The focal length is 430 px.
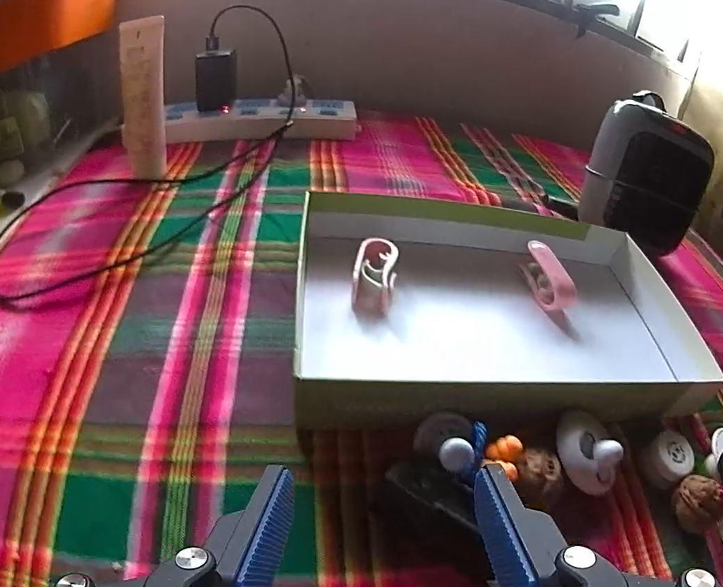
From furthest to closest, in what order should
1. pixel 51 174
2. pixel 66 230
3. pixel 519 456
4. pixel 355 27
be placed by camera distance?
pixel 355 27 > pixel 51 174 > pixel 66 230 > pixel 519 456

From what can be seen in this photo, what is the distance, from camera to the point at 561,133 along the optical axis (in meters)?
0.62

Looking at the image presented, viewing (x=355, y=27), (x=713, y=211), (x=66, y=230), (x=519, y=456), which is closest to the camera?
(x=519, y=456)

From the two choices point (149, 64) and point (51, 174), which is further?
point (51, 174)

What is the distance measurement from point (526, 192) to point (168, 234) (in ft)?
1.05

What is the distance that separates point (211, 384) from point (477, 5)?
1.940 ft

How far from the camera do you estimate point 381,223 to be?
0.905 feet

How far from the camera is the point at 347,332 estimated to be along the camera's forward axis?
21.8 cm

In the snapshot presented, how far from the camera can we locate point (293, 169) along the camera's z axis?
14.13 inches

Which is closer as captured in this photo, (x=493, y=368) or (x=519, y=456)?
(x=519, y=456)

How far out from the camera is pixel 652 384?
16.9cm

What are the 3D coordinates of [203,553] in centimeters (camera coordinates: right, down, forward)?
(-3.3, 5.0, 7.0)

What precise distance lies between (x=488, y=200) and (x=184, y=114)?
1.069 ft

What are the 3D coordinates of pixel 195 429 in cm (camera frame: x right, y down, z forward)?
(-7.3, 5.6, 16.8)

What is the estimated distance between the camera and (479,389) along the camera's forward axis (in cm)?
15.9

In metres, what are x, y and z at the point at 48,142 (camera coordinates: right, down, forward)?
(-0.358, -0.192, 0.376)

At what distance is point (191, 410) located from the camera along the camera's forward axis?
6.91 inches

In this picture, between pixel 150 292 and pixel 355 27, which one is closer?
pixel 150 292

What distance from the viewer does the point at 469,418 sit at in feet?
0.57

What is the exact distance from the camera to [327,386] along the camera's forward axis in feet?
0.50

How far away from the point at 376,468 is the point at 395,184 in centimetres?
25.0

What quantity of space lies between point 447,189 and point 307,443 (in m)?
0.26

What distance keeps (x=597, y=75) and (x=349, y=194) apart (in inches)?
22.40
